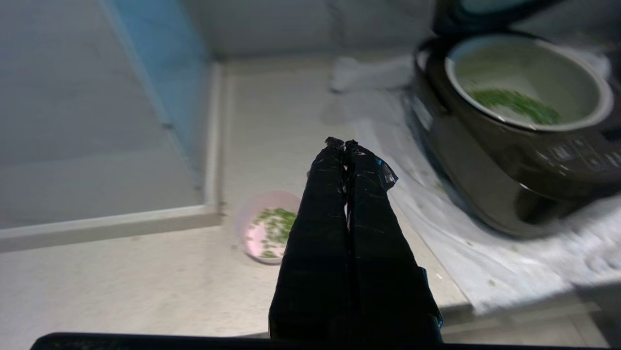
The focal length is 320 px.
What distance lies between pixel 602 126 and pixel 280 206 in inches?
17.31

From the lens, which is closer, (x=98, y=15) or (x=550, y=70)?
(x=98, y=15)

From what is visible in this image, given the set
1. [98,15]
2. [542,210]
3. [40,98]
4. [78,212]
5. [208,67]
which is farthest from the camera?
[208,67]

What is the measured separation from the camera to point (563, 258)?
470 mm

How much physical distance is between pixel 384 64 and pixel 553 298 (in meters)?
0.549

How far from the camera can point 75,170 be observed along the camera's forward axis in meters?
0.392

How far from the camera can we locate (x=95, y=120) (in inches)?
13.23

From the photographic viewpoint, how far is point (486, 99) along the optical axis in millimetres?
563

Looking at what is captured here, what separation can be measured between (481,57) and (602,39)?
0.553 m

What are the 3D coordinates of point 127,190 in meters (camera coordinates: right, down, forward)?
(-0.257, 0.013, 0.438)

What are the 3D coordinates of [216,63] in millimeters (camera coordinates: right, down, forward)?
(-217, -269, 719)

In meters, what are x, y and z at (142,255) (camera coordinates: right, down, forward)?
(-0.260, 0.114, 0.484)

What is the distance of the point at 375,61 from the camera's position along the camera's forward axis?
2.465 ft

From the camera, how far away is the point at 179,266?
47.6 cm

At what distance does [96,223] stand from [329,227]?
50.7 centimetres

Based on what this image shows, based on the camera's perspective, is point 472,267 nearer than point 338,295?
No

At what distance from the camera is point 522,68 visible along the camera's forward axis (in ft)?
1.853

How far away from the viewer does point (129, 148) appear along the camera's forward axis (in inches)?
14.77

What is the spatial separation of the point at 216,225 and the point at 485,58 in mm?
560

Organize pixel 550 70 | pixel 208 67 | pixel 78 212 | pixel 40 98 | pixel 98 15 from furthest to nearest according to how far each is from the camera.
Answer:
pixel 208 67
pixel 550 70
pixel 78 212
pixel 40 98
pixel 98 15

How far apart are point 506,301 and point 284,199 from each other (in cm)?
35.8

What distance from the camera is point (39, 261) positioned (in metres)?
0.477

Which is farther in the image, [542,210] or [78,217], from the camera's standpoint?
[78,217]
